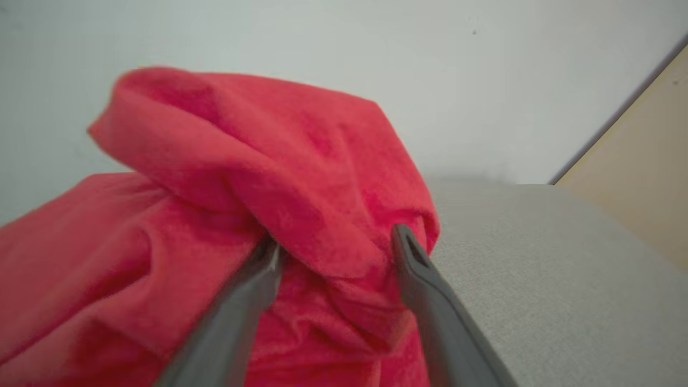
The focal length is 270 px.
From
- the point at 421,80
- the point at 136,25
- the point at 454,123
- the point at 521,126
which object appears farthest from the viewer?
the point at 521,126

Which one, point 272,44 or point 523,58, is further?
point 523,58

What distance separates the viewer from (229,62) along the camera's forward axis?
0.28 metres

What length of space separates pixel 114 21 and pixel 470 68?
0.44m

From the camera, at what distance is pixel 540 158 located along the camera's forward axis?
0.66 metres

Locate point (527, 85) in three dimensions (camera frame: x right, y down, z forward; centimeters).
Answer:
(33.8, -23.5, 46.2)

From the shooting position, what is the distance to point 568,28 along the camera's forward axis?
403 mm

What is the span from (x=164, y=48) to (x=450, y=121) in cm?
42.2

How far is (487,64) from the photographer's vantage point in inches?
15.80

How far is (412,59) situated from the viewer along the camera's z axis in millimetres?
352

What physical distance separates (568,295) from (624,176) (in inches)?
28.76

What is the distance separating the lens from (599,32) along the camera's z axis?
42.9cm

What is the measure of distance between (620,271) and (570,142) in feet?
1.80

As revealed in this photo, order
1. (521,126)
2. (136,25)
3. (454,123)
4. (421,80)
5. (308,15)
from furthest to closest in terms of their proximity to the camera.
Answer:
1. (521,126)
2. (454,123)
3. (421,80)
4. (308,15)
5. (136,25)

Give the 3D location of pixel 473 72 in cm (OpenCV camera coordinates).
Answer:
(20.7, -22.3, 40.3)

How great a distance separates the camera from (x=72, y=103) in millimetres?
248

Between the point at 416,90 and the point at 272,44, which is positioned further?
the point at 416,90

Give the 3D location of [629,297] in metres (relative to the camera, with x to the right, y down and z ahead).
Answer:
(0.282, 0.082, 0.237)

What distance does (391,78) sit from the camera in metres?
0.36

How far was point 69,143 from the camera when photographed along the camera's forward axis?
0.890 feet

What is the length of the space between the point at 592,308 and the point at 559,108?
20.45 inches

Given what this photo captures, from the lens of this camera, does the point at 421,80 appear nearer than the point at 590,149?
Yes

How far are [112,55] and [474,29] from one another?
1.412ft
